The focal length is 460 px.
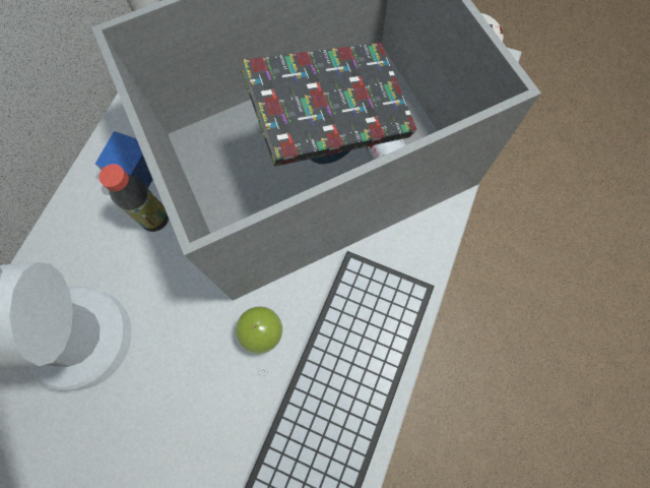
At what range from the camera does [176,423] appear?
59.1 cm

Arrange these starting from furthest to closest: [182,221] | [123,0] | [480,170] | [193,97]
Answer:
[123,0] → [193,97] → [480,170] → [182,221]

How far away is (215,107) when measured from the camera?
71.7 cm

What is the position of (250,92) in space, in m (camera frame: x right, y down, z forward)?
(-0.083, -0.169, 0.508)

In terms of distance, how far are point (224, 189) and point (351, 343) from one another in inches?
11.65

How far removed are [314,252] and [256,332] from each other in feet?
0.425

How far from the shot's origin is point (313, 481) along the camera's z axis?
0.552 metres

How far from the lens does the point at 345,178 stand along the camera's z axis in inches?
17.82

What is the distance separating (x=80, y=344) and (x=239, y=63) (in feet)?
1.411

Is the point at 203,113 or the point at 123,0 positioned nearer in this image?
the point at 203,113

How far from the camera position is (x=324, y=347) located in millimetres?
601

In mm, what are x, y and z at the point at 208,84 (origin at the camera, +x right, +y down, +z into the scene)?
(-170, -232, 667)

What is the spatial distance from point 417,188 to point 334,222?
11.8 cm

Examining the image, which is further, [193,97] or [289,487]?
[193,97]

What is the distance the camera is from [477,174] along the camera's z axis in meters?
0.638

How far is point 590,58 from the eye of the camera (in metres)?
1.682

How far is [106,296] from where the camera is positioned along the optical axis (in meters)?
0.611
